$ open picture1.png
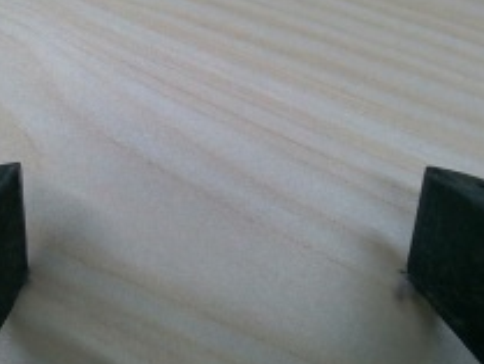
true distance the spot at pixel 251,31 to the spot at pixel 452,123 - 5cm
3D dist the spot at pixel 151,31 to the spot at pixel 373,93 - 6cm
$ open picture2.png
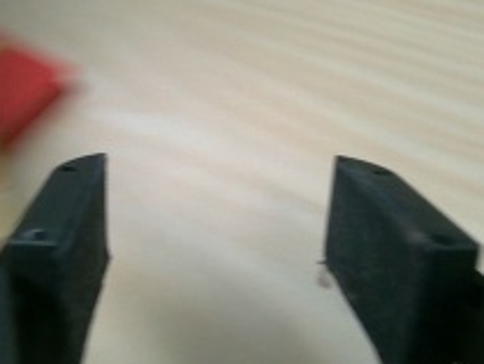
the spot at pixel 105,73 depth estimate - 17cm
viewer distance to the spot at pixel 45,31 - 18cm
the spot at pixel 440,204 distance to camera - 15cm
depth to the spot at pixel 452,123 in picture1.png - 13cm
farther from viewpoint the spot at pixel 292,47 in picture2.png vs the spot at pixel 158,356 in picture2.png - the spot at pixel 292,47 in picture2.png
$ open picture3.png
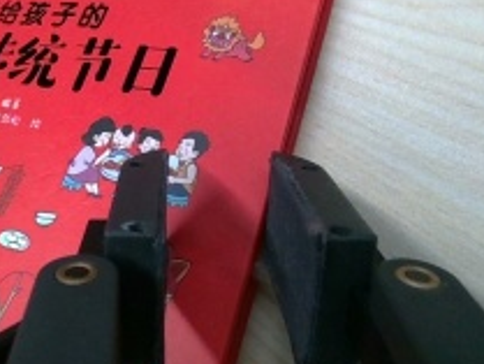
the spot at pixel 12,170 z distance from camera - 12cm
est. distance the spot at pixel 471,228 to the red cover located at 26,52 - 13cm
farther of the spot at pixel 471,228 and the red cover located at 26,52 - the red cover located at 26,52
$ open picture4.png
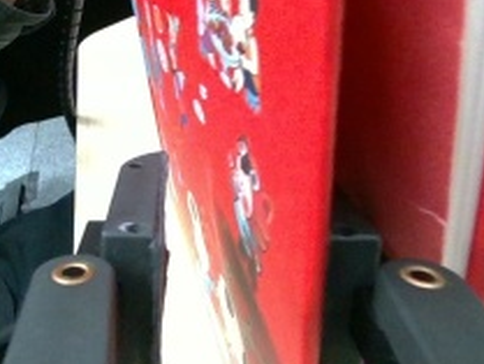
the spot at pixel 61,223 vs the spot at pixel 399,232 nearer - the spot at pixel 399,232
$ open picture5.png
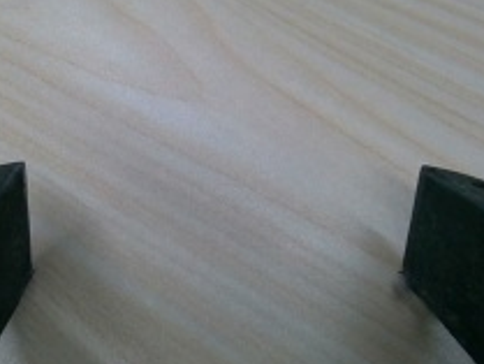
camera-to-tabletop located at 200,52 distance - 13cm
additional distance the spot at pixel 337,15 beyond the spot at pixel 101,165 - 3cm
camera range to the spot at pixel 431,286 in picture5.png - 9cm
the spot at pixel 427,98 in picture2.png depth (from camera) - 17cm
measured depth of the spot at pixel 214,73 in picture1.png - 13cm
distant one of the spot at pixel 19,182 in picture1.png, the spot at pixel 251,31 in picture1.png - the spot at pixel 251,31 in picture1.png
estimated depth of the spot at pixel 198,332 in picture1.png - 10cm
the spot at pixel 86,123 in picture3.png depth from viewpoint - 12cm
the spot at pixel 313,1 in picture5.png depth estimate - 14cm
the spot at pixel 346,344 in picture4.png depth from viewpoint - 8cm
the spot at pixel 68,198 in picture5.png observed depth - 11cm
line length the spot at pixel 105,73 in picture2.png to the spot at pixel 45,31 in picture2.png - 4cm
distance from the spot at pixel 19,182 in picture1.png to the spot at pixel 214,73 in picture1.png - 6cm
